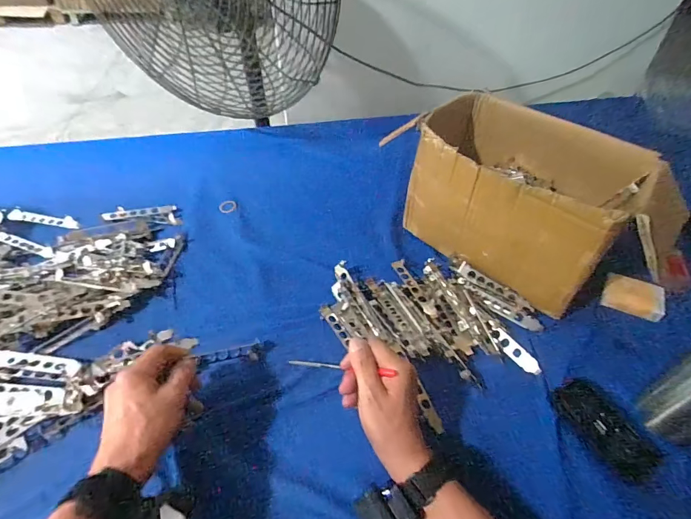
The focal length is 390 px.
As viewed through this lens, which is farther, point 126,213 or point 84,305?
point 126,213

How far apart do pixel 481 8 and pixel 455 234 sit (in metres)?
1.305

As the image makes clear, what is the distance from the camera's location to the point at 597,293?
560 mm

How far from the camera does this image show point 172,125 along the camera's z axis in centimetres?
253.4

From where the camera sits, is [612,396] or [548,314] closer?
[612,396]

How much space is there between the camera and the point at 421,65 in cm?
173.8

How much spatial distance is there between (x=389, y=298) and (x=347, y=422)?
0.191m

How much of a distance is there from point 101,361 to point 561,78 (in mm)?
1490

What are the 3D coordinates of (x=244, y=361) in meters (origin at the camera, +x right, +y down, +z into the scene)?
(-0.129, 0.131, 0.509)

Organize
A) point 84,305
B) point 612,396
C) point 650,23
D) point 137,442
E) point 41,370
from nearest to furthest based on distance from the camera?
1. point 137,442
2. point 612,396
3. point 41,370
4. point 84,305
5. point 650,23

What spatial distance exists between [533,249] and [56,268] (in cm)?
70.4

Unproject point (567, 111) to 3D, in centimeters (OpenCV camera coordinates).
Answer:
(77.1, -51.2, 131.5)

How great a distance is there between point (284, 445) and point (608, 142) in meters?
0.564

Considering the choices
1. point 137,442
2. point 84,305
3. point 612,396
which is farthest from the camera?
point 84,305

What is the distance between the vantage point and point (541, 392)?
472 millimetres

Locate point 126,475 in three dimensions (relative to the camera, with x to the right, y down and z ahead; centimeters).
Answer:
(-18.2, 18.0, 33.5)

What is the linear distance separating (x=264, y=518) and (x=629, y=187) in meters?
0.606

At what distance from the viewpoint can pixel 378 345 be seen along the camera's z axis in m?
0.415

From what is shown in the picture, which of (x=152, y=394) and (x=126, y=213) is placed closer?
(x=152, y=394)

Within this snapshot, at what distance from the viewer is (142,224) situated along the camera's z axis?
0.704 meters

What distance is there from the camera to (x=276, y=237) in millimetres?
696

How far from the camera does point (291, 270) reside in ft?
2.094

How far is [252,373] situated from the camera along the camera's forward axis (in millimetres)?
498
